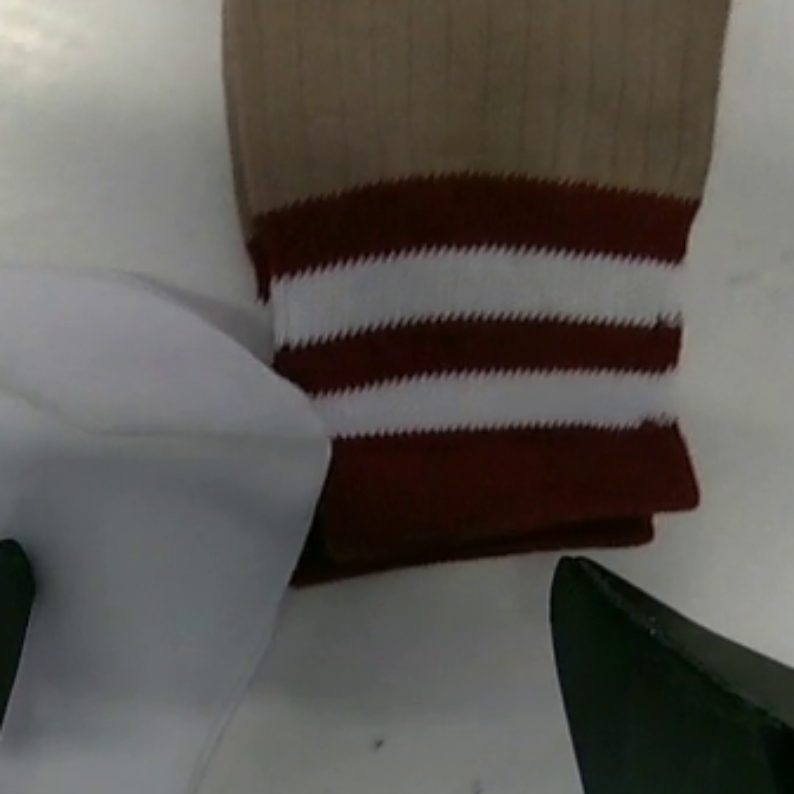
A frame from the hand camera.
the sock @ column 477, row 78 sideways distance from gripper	Right 2.8 cm.
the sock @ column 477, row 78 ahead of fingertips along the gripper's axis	5.0 cm.
